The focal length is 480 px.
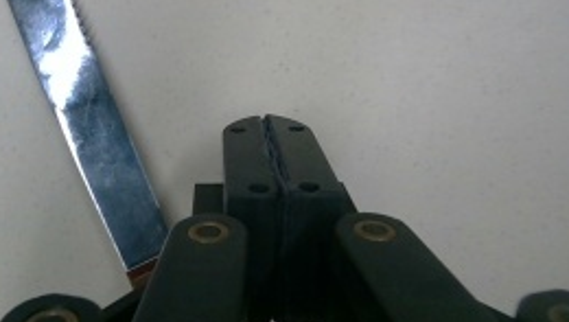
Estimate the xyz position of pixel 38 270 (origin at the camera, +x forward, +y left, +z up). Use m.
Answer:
(0.109, 0.060, -0.027)

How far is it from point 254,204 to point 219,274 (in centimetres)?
1.8

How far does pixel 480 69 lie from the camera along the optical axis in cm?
12.5

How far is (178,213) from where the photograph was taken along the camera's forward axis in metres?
0.114

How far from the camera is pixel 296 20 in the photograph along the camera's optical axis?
0.120m

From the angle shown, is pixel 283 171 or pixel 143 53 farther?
pixel 143 53

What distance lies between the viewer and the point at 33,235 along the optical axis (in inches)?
4.32

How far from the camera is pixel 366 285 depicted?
65mm

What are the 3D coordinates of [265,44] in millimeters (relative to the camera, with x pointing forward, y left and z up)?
(119, 5, 29)

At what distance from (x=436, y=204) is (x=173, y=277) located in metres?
0.079

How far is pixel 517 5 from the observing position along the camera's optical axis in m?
0.127

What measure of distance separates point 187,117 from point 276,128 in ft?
0.090

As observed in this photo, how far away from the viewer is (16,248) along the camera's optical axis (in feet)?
0.358

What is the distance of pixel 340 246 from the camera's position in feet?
0.241

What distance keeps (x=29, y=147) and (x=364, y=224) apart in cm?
8.3

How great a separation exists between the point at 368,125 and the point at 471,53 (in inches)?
1.24

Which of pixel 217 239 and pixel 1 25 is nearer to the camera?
pixel 217 239

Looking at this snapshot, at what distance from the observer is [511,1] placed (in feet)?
0.416

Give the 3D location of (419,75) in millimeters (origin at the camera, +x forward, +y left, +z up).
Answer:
(123, -33, 21)

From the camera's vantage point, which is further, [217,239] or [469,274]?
[469,274]

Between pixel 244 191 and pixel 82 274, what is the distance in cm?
5.7
